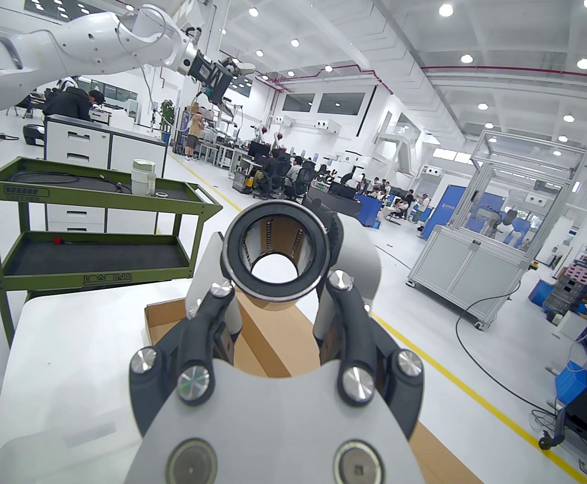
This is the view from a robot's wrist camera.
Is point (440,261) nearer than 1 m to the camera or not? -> no
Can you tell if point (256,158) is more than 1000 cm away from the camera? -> no
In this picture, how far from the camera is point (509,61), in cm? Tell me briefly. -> Point (509,61) appears at a camera distance of 337.9 cm.
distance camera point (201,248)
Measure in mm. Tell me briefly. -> Point (201,248) appears at a camera distance of 2158 mm.
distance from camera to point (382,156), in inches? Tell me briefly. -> From the viewpoint of this photo, point (382,156) is 252.0 in away.
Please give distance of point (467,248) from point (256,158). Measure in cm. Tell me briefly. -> distance from point (467,248) to point (256,158) is roughly 399.5 cm
